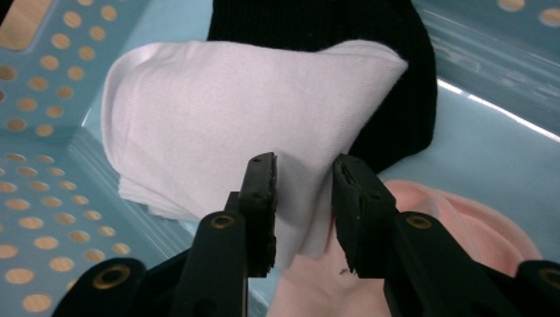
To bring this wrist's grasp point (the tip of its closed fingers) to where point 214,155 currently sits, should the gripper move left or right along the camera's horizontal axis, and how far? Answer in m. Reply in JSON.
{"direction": "left", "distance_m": 0.036}

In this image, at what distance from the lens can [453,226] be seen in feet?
0.36

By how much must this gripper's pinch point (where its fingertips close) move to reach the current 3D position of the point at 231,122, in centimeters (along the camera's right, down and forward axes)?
(-2.9, -2.2, 0.9)

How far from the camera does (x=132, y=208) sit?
0.18 metres

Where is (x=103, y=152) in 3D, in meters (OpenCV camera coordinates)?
(-0.123, -0.004, 0.199)

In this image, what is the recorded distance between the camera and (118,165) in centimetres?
15.8

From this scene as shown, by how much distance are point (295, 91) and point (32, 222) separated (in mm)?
144

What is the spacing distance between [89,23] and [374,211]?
0.662 ft

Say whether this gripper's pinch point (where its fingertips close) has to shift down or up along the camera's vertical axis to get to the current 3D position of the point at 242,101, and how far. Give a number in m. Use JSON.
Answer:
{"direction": "up", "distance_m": 0.030}

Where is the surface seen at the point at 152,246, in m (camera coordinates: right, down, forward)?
(-0.077, 0.054, 0.174)

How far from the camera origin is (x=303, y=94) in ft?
0.36

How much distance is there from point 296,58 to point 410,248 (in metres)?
0.08

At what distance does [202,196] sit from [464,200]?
0.353 ft

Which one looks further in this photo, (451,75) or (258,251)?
(451,75)

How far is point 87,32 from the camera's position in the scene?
0.18 m

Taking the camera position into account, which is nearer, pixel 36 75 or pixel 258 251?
pixel 258 251

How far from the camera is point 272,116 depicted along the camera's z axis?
115 millimetres

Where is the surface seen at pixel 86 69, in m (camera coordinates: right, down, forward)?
(-0.129, -0.059, 0.190)

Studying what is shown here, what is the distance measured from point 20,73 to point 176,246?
13.6 centimetres

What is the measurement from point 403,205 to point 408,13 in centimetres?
7.8

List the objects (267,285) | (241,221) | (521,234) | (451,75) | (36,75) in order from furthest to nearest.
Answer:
1. (36,75)
2. (267,285)
3. (451,75)
4. (521,234)
5. (241,221)

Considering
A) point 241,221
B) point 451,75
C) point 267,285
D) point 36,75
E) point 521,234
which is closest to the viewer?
point 241,221

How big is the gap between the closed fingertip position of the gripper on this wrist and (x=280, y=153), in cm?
1.6

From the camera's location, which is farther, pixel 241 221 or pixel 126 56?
pixel 126 56

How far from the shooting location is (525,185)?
0.383 feet

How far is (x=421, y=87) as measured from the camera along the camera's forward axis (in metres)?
0.11

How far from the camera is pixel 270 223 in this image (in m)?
0.07
